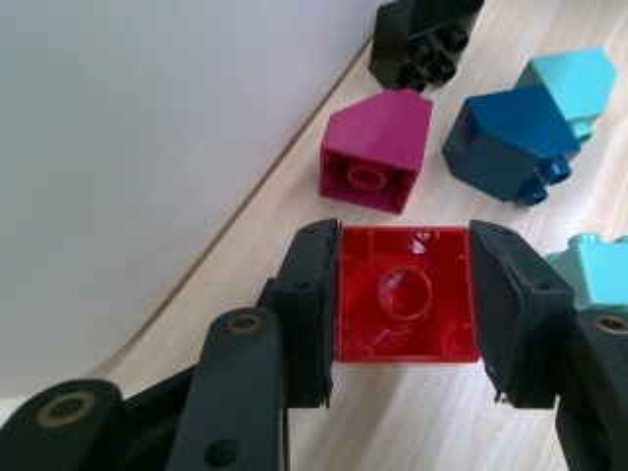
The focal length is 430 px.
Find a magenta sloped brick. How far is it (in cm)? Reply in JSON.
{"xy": [379, 148], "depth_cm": 13.2}
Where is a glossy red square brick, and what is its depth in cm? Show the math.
Location: (405, 295)
Endpoints: (407, 228), (407, 362)
Span in the image = 362 − 228 = 134 px
Actual span ≈ 3.0 cm
Depth = focal length × actual span ÷ span in the image = 430 × 3.0 ÷ 134 = 9.6 cm
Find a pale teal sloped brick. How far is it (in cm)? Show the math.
Location: (574, 81)
Endpoints: (544, 55), (606, 107)
Span in the image = √((606 − 544)² + (107 − 55)²) = 81 px
Actual span ≈ 2.9 cm
Depth = focal length × actual span ÷ span in the image = 430 × 2.9 ÷ 81 = 15.4 cm
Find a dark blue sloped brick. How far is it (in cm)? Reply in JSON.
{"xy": [507, 138], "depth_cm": 14.0}
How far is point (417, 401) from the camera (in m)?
0.134
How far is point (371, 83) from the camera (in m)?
0.183
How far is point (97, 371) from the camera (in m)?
0.127
